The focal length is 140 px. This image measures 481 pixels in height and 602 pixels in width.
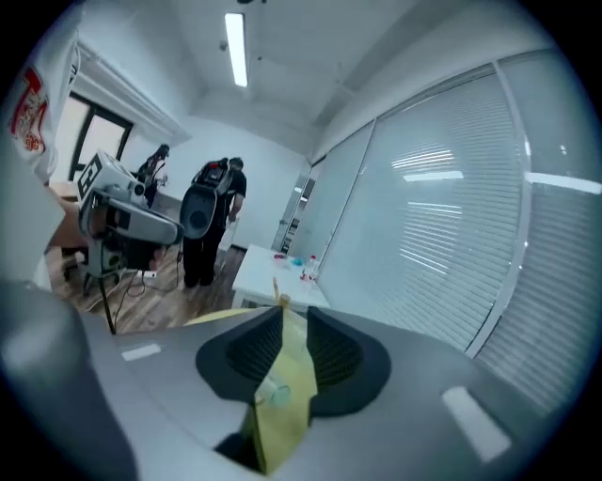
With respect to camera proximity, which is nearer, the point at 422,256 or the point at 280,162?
the point at 422,256

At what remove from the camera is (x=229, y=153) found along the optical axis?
8.714ft

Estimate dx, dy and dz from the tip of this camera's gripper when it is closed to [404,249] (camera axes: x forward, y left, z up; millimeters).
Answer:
(467, -509, -3)

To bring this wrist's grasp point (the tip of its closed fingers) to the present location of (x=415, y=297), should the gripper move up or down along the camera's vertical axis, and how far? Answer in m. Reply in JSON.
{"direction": "down", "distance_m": 0.190}

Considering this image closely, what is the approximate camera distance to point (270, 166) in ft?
9.583

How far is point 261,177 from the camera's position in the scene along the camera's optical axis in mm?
2932

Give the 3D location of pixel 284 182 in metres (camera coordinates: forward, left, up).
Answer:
(3.061, 0.300, 1.232)

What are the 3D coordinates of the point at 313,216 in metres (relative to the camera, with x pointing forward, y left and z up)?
(1.804, -0.203, 0.270)

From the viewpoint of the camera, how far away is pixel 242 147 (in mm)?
2688

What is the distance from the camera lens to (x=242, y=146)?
2.680m

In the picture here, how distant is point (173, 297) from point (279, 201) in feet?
8.589

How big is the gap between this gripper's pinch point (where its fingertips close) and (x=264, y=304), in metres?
0.751

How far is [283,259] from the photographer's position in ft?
3.876

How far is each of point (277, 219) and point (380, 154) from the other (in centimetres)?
255.5

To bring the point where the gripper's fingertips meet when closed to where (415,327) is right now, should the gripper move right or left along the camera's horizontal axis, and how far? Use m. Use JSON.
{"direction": "right", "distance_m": 0.462}

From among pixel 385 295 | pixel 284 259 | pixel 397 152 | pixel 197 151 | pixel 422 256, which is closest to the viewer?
pixel 422 256

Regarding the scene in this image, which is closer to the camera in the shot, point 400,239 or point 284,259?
point 400,239

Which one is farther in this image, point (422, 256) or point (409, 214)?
point (409, 214)

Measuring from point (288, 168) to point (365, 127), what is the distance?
2065 mm

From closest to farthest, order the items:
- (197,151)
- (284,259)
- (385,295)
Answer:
(385,295) < (284,259) < (197,151)

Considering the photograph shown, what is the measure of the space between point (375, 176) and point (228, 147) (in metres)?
3.105

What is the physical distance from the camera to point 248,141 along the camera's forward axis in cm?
268.3

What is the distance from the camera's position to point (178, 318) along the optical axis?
98.8 cm

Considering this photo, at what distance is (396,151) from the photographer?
759mm

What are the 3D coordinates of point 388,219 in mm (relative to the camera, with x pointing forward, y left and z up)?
(716, -512, 102)

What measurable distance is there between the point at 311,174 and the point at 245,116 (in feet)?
6.658

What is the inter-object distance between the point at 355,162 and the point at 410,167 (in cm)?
69.7
